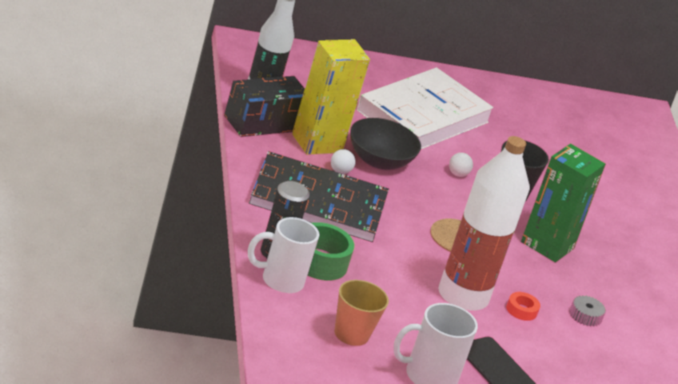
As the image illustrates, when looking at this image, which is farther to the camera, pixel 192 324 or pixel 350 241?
pixel 192 324

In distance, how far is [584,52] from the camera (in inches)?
181.55

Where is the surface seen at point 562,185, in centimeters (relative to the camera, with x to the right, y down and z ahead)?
(38.0, -1.2, 406.1)

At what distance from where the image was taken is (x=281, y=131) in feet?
13.935

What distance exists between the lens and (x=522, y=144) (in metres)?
3.812

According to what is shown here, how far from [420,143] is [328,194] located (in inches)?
9.53

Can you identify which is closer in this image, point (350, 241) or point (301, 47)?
point (350, 241)

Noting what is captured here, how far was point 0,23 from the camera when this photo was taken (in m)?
5.736

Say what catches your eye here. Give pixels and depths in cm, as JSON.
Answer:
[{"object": "mug", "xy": [439, 345], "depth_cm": 369.6}, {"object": "ball", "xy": [460, 164], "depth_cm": 425.1}]

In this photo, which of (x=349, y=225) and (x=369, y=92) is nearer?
(x=349, y=225)

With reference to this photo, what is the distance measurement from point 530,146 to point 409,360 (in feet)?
2.177

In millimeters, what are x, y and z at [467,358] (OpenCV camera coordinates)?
(206, 266, 3832)

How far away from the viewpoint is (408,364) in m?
3.763

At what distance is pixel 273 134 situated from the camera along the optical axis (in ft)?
13.917

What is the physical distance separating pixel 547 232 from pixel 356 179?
0.342 metres

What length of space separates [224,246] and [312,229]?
0.964 m

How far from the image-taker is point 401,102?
4373 mm

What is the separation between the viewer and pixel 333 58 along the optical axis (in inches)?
161.78
